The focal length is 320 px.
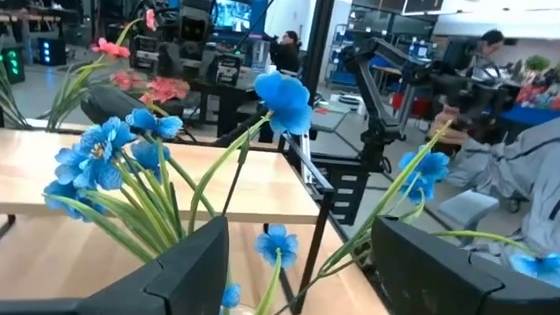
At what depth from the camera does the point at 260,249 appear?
0.27 metres

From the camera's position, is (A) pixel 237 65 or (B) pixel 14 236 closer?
(B) pixel 14 236

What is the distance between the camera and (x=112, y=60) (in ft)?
1.62

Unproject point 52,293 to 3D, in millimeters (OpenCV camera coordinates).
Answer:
(-271, 162, 366)

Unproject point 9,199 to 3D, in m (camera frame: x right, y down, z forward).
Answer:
(-0.246, 0.038, 0.281)

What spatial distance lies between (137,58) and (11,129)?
20.4 centimetres

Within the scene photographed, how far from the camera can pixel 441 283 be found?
0.07m

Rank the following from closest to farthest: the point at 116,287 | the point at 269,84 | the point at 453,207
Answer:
the point at 116,287, the point at 269,84, the point at 453,207

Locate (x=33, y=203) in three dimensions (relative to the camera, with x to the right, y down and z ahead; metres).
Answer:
(-0.225, 0.042, 0.282)

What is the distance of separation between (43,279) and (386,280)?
0.45m

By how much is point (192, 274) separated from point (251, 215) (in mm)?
274

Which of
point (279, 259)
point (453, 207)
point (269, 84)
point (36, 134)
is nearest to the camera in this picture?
point (269, 84)

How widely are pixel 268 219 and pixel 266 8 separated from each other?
4.879 ft

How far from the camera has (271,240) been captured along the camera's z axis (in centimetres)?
26.5

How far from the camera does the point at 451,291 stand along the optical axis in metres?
0.07

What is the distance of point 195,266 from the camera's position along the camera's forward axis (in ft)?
0.23

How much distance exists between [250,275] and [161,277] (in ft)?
1.39

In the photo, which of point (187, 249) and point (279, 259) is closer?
point (187, 249)

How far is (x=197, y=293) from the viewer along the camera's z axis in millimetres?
72

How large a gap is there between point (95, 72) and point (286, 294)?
17.24 inches

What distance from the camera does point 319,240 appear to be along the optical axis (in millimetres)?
370

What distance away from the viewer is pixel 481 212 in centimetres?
96.6
